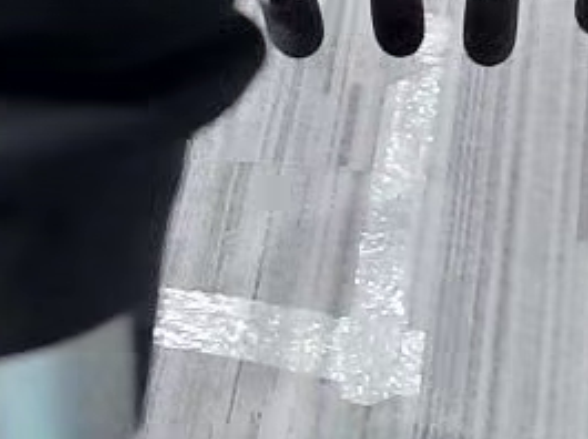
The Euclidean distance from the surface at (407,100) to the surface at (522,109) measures 11.3 centimetres.
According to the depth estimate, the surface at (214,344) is 69.7 centimetres from the camera.
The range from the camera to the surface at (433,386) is 61.0 centimetres.
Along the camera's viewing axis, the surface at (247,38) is 7.8 centimetres out.
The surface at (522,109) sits 62.0 centimetres from the camera.
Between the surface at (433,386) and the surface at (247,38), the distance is 57.2 centimetres.
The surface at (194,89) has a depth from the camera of 7.3 centimetres.
